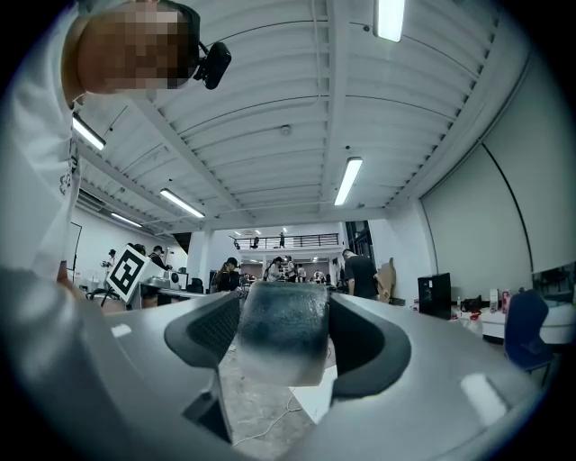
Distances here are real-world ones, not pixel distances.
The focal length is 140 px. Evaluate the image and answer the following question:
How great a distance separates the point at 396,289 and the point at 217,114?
204.48 inches

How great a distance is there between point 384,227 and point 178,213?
247.26 inches

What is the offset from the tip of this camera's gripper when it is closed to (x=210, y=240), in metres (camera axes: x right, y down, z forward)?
(-2.490, 0.391, 4.011)

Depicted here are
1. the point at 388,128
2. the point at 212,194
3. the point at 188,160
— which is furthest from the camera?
the point at 212,194

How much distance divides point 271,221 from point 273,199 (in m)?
0.972

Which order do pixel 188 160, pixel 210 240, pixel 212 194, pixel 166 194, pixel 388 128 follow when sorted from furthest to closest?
pixel 210 240, pixel 212 194, pixel 166 194, pixel 188 160, pixel 388 128

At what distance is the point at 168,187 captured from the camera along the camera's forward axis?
2.395 metres

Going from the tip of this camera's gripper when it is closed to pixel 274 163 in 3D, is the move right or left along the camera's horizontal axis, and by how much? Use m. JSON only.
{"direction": "left", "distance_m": 0.187}

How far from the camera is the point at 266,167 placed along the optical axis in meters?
2.149

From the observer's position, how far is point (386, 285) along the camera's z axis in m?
3.286

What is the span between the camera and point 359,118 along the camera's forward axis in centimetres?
126.9

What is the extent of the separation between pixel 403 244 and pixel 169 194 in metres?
5.362

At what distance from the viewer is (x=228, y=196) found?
108.04 inches

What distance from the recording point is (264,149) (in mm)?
1774

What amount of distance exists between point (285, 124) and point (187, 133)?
51.68 inches

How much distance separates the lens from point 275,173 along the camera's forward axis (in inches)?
89.92

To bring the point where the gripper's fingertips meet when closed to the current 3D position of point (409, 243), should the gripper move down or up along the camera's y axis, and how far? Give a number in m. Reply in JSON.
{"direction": "down", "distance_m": 0.338}

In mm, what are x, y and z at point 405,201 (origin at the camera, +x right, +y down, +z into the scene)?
(2832, -620, 2588)

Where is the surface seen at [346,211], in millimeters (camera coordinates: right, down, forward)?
(1725, -468, 3711)

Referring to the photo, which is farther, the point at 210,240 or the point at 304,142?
the point at 210,240

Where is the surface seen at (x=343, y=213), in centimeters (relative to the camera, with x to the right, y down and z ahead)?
(164.5, -38.9, 372.4)

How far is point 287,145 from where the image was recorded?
172.8 cm

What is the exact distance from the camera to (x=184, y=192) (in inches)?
103.72

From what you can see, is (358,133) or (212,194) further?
(212,194)

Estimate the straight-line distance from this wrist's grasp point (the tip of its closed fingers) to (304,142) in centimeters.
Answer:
200.8

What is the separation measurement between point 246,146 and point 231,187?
1.125m

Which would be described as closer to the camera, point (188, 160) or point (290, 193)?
point (188, 160)
